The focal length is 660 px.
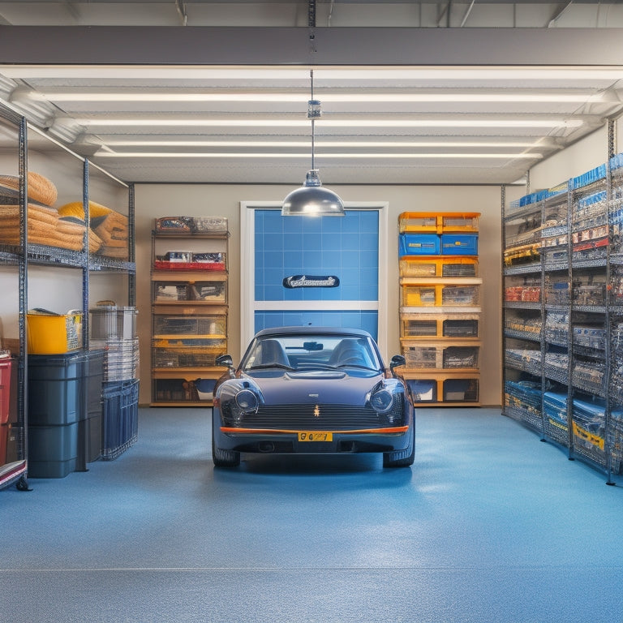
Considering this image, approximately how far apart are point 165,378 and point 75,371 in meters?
3.60

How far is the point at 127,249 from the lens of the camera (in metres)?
8.78

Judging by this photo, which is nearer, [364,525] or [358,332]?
[364,525]

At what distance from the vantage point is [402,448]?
5434 mm

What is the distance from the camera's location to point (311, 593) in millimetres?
3100

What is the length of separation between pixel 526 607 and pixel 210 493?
2585 mm

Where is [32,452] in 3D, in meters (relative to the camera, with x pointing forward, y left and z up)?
(5.43, 2.29, -1.15)

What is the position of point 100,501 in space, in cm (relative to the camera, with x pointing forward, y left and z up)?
(472, 151, -136)

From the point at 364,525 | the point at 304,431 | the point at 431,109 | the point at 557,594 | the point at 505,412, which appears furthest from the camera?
the point at 505,412

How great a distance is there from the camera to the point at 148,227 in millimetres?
9492

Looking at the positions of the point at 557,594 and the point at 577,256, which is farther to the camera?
the point at 577,256

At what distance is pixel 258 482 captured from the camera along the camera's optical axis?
5227 mm

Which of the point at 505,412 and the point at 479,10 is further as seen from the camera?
the point at 505,412

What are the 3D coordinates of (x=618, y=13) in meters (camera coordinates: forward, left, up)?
(5.21, -2.42, 2.35)

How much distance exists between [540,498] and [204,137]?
493cm

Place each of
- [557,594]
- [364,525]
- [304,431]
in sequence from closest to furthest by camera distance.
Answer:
1. [557,594]
2. [364,525]
3. [304,431]

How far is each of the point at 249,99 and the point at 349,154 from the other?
2.31 metres

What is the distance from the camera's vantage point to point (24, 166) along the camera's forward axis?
5.13m

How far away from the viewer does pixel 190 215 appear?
9477 mm

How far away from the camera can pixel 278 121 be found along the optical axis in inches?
257

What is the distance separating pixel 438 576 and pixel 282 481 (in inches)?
83.5

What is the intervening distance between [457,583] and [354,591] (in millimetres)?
521

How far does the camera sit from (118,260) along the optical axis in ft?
25.5
